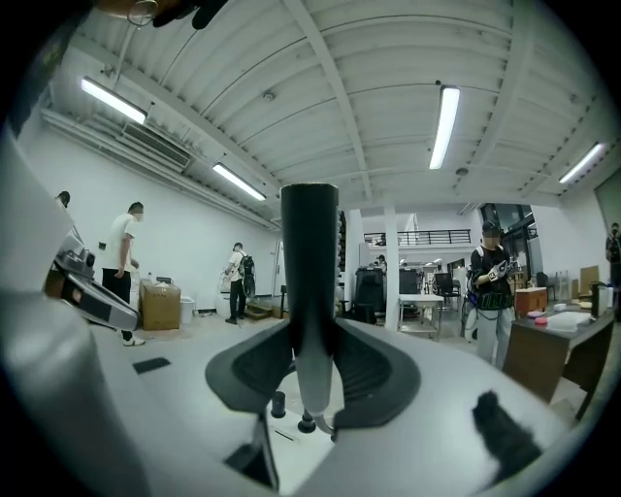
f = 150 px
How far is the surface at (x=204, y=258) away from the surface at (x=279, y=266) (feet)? That's roughly 9.2 feet.
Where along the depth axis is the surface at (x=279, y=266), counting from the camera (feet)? Roughly 17.8 feet.
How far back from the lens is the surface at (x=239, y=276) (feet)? About 9.2 feet from the camera.
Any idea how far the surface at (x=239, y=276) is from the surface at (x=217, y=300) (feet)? Approximately 3.2 feet.
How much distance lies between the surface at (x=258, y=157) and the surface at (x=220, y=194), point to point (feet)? I'd say 5.8 feet.
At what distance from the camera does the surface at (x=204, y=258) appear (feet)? About 9.9 feet from the camera.
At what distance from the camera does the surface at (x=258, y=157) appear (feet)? I'd estimate 7.2 feet.
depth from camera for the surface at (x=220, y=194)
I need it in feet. 10.6 feet from the camera.
